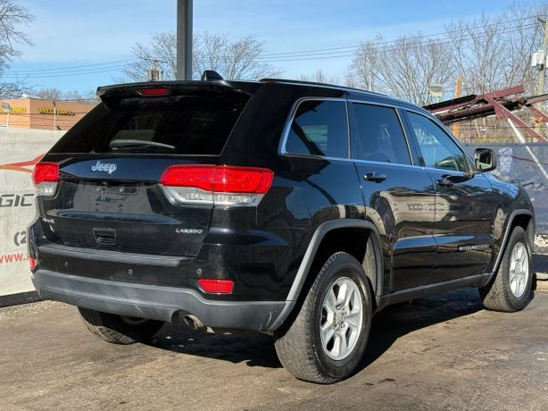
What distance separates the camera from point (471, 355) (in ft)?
16.4

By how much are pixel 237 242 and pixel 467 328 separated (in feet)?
10.7

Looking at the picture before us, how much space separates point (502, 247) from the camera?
6.21 m

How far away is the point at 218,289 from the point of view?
352cm

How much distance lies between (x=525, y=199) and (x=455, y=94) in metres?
34.7

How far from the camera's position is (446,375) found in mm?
4475

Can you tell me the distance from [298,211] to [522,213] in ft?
12.1

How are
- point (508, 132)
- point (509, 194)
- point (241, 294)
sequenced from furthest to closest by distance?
point (508, 132) → point (509, 194) → point (241, 294)

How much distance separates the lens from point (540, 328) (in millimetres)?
5905

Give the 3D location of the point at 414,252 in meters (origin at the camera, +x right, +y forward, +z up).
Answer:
(1.09, 4.88, -0.36)

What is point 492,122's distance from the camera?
32107mm

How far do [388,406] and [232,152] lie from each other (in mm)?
1832

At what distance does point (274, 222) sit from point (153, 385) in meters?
1.51

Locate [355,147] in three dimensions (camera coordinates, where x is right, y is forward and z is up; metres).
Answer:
(0.59, 4.52, 0.41)

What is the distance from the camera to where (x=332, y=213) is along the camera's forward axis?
4.06 meters

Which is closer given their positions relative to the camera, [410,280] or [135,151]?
[135,151]

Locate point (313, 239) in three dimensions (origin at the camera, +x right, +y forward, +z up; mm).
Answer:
(246, 3890, -207)

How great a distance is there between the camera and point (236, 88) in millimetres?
3940

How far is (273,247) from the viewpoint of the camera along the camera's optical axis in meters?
3.65

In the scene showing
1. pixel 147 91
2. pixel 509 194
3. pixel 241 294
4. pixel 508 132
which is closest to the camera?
pixel 241 294

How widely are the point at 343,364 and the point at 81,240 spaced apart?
1924 mm

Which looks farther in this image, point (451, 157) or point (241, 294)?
point (451, 157)

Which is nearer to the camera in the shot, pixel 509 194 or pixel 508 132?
pixel 509 194
